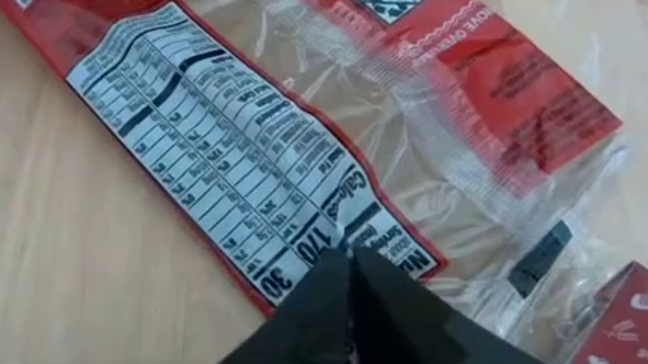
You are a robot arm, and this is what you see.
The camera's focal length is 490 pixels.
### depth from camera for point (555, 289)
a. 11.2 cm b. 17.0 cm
a

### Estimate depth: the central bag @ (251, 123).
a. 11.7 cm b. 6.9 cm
a

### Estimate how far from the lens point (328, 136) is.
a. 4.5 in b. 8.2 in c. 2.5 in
a

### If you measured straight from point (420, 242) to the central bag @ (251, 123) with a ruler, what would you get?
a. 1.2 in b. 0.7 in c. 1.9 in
c

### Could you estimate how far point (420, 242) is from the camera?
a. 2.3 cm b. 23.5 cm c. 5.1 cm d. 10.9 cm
d

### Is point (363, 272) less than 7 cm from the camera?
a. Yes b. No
b

